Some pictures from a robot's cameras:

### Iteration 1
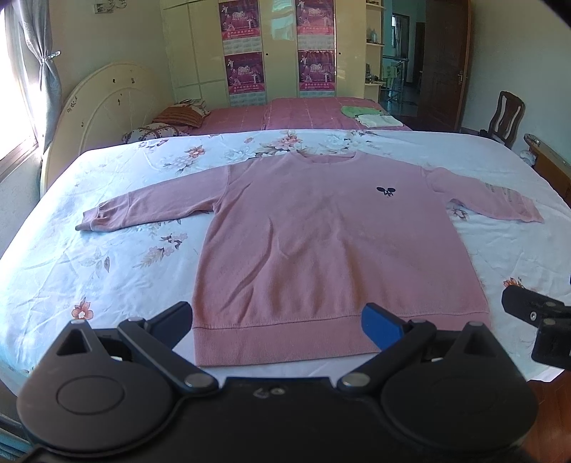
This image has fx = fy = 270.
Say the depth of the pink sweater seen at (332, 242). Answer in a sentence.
I'd say 18 in.
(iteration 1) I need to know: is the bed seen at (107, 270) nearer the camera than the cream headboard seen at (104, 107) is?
yes

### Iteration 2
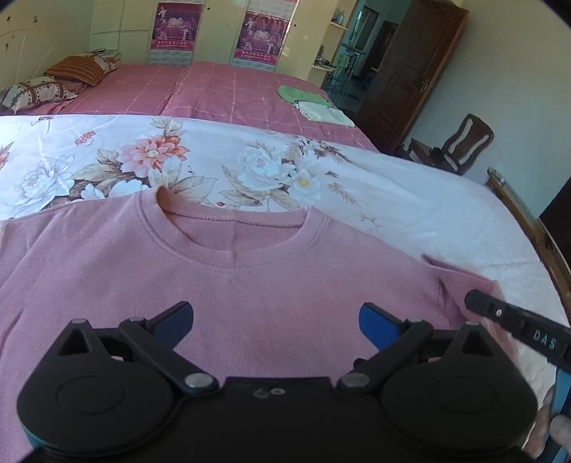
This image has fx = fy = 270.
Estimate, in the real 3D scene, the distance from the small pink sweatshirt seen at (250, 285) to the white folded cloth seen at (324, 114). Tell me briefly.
Close to 49 in.
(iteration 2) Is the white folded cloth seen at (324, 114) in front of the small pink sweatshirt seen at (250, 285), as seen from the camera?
no

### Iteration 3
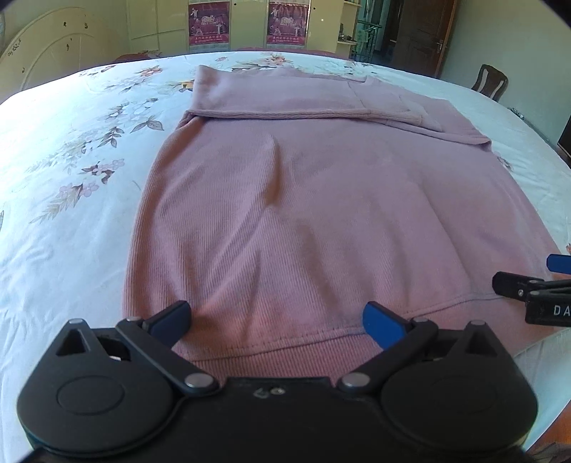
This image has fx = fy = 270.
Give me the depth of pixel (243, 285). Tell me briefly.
6 in or so.
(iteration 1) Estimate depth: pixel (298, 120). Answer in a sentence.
The depth is 63 in.

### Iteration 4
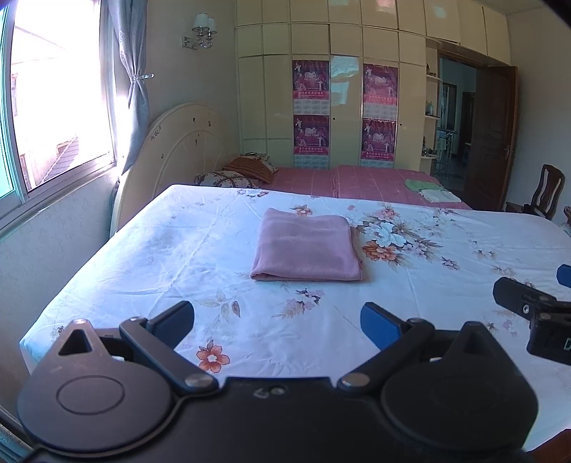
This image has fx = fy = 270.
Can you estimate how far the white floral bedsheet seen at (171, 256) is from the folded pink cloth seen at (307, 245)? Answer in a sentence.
I'd say 13 in.
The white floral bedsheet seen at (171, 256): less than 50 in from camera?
yes
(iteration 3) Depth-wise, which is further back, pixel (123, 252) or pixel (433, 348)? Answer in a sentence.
Pixel (123, 252) sits farther back.
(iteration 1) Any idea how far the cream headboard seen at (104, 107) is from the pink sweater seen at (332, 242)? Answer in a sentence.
They're about 65 in apart.
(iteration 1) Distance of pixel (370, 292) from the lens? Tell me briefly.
Somewhere near 15 in.
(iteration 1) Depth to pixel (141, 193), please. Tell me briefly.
Around 24 in.
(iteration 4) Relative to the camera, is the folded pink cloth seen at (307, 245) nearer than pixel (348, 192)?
yes
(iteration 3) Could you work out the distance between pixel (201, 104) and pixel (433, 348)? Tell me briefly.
Approximately 14 in.
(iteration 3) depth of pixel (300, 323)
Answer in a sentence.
I'd estimate 6 in.
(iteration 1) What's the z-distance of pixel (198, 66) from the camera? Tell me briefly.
Close to 89 in.
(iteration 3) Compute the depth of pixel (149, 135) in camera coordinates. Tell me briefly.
Roughly 11 in.
